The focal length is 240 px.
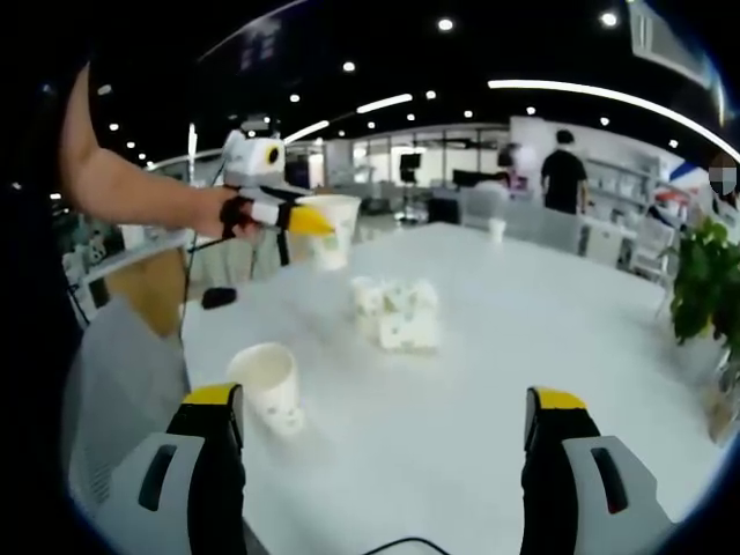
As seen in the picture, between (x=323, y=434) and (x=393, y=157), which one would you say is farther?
(x=393, y=157)

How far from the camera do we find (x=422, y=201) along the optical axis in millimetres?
5558

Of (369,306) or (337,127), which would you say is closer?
(369,306)

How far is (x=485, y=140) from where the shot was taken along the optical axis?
455.6cm

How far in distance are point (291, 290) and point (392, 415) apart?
1.319 feet

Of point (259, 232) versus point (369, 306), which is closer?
point (259, 232)

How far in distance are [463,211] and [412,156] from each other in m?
2.852

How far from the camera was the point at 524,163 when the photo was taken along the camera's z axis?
249.9cm

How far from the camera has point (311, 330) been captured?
417 mm

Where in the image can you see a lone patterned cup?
[267, 391]

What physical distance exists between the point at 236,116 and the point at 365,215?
3.875m

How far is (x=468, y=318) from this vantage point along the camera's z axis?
438 mm

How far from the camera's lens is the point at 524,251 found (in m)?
0.825

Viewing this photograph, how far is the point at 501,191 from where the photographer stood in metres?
2.140

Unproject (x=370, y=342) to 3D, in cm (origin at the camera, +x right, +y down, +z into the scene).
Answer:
(-1.9, 9.9, 38.6)

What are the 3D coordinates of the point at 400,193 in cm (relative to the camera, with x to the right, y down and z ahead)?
(43.5, -213.4, 569.0)

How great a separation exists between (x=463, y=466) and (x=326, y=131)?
660.1cm

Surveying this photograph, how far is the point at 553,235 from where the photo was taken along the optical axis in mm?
880

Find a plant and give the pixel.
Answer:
(705, 282)
